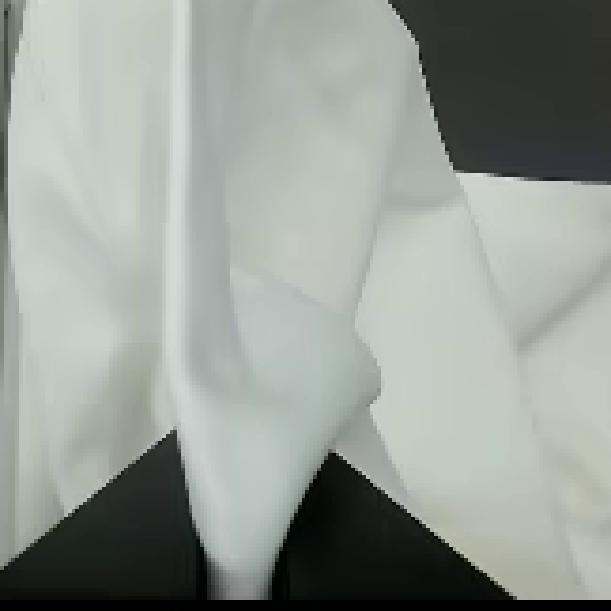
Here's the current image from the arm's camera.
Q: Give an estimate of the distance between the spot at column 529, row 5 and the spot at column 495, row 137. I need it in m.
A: ~0.100 m
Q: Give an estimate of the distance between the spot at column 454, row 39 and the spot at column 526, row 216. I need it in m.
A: ~0.141 m
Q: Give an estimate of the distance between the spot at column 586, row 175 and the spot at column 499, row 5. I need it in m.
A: ~0.143 m
